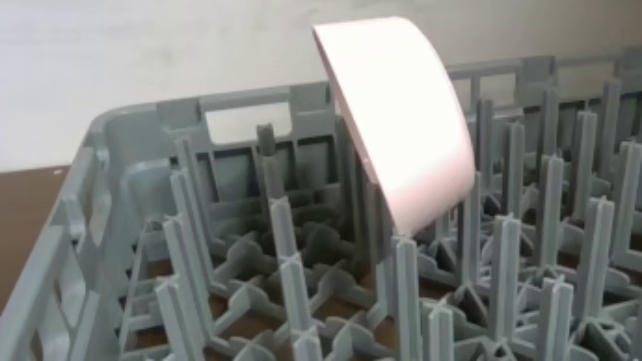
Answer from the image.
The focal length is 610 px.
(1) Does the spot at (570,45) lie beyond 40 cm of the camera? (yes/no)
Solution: Yes
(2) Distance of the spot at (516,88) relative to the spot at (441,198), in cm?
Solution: Around 24.8 cm
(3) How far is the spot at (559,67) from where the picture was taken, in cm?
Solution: Around 48.7 cm
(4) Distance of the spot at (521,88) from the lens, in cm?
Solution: Around 49.1 cm
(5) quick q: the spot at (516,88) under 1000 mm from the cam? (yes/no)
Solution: Yes
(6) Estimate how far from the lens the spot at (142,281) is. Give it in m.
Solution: Around 0.414 m
